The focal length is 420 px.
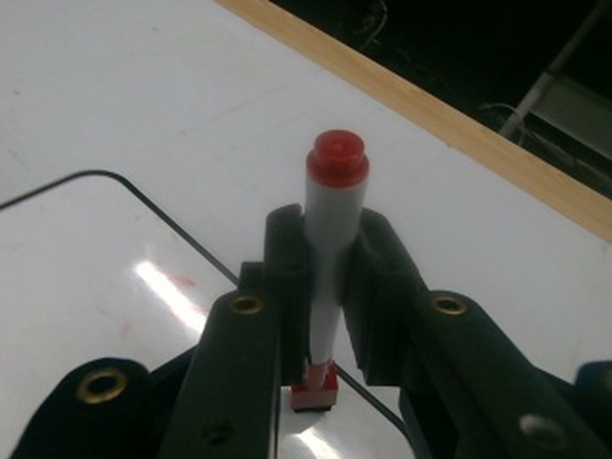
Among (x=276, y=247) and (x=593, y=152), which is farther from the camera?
(x=593, y=152)

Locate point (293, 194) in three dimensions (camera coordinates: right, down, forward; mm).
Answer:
(-7, -20, 237)

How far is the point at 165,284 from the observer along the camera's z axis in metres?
0.175

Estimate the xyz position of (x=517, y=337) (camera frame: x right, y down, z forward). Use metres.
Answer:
(0.104, 0.054, 0.210)

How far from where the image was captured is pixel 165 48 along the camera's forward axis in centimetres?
30.5

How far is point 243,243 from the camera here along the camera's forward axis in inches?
8.02

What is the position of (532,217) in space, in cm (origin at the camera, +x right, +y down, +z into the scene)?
(14.9, -0.8, 28.0)

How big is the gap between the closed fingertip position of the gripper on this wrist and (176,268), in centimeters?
9.3

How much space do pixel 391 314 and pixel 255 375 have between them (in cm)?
3.1

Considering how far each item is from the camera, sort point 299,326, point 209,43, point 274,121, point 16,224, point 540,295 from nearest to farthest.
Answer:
1. point 299,326
2. point 16,224
3. point 540,295
4. point 274,121
5. point 209,43

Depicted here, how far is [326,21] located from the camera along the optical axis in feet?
4.898

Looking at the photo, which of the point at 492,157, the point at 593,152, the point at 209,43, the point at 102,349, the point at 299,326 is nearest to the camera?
the point at 299,326

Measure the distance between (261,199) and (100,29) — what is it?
0.650ft

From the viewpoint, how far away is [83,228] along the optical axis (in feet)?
0.600

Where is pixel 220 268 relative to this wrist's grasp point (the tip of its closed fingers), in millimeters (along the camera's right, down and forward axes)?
(-43, 11, 74)

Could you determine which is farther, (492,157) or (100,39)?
(492,157)

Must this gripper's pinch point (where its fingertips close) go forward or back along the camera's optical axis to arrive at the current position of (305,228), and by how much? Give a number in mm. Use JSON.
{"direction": "back", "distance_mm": 23}

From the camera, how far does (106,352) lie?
0.493 ft

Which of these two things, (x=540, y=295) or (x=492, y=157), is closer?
(x=540, y=295)

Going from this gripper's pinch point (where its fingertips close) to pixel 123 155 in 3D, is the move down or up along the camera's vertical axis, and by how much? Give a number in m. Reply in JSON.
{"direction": "up", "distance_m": 0.047}

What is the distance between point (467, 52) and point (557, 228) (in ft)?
4.822

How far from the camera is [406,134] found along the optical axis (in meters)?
0.307

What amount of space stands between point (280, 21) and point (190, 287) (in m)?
0.339

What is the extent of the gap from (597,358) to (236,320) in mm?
221

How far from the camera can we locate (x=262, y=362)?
0.059 metres

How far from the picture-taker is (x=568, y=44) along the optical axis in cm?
125.9

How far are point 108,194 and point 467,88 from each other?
1.631 m
